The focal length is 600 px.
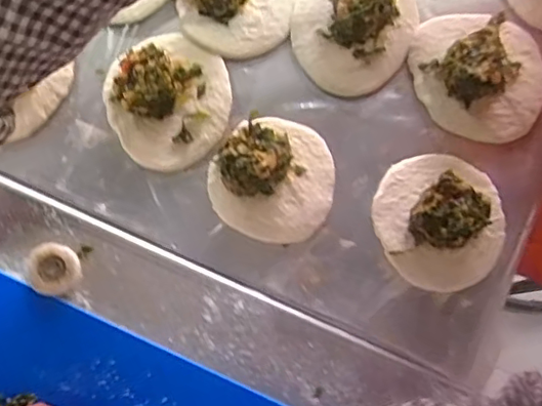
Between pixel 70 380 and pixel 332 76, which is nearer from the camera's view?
pixel 70 380

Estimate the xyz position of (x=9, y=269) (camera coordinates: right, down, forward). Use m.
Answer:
(-0.162, 0.041, 0.360)

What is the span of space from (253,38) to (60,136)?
155 millimetres

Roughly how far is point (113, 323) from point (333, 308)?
0.142 metres

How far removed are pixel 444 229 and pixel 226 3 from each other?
0.697 feet

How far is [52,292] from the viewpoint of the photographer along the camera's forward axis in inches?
13.84

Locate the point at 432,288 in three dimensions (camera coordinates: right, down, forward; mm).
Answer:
(106, 56, 399)

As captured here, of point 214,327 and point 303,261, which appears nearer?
point 214,327

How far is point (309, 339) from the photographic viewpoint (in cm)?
36.2

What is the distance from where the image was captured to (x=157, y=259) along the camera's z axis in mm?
366

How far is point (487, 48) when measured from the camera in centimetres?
40.4

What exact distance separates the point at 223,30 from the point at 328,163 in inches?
4.87

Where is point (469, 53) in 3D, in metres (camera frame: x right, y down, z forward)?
(0.132, -0.099, 0.404)

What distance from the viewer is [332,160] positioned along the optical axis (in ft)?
1.350

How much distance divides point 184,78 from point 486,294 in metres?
0.253

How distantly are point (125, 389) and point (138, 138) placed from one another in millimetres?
169

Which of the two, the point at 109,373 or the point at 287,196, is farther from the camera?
the point at 287,196

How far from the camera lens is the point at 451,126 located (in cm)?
42.3

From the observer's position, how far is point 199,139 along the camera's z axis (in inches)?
16.26

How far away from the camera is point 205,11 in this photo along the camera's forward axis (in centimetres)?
42.8

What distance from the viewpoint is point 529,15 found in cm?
43.6
